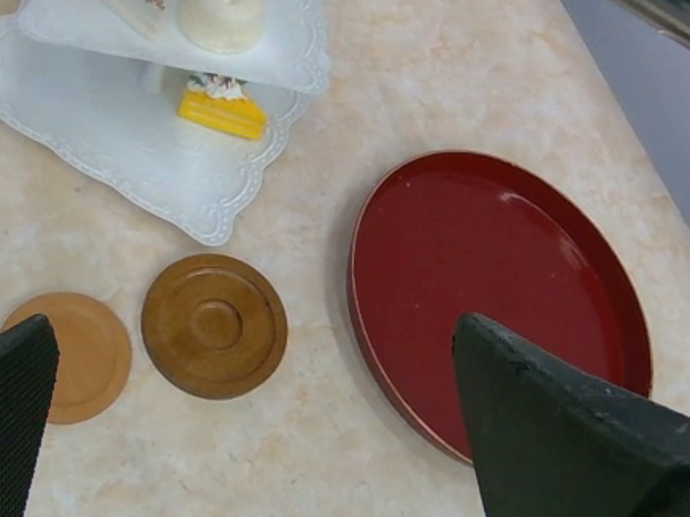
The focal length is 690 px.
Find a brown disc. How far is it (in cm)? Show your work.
Position in the image: (211, 317)
Opposite edges: (161, 273), (266, 378)
Size in the image = √((266 − 161)² + (378 − 273)²) = 148 px
Physical size ≈ 10.9 cm
Distance from the camera = focal length × physical size / size in the image = 690 × 10.9 / 148 = 50.8 cm
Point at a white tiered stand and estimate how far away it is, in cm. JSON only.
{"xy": [67, 75], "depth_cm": 55.5}
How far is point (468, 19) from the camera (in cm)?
78.2
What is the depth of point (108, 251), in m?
0.510
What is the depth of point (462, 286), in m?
0.605
